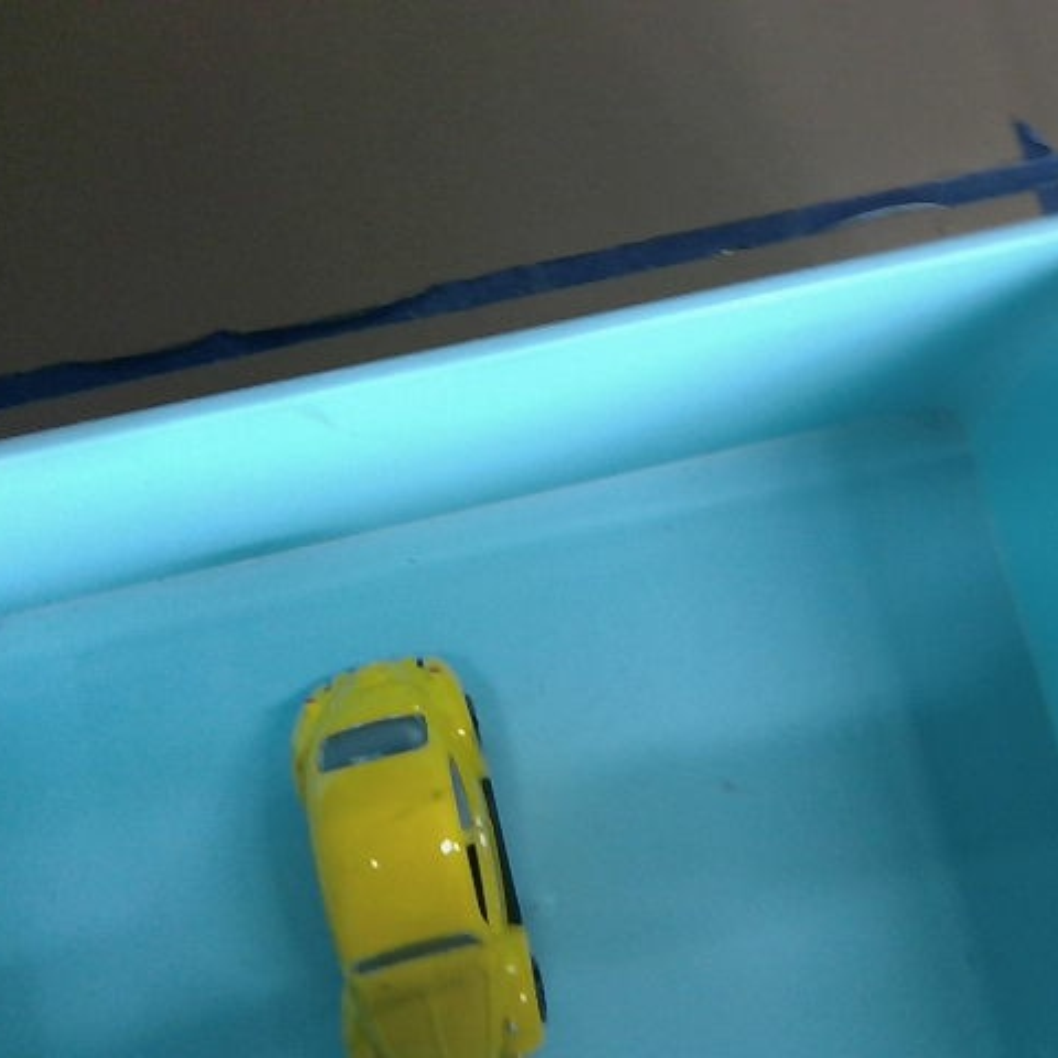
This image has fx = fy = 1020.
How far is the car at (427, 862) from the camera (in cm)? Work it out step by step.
Actual size: about 4.4 cm
Opposite edges: (320, 883), (502, 848)
Apparent size = sqrt((502 - 320)^2 + (883 - 848)^2) = 185 px
Depth = focal length * actual size / apparent size = 1020 * 4.4 / 185 = 24.3 cm
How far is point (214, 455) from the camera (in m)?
0.210
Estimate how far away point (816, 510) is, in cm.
29.8
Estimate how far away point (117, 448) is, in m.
0.195
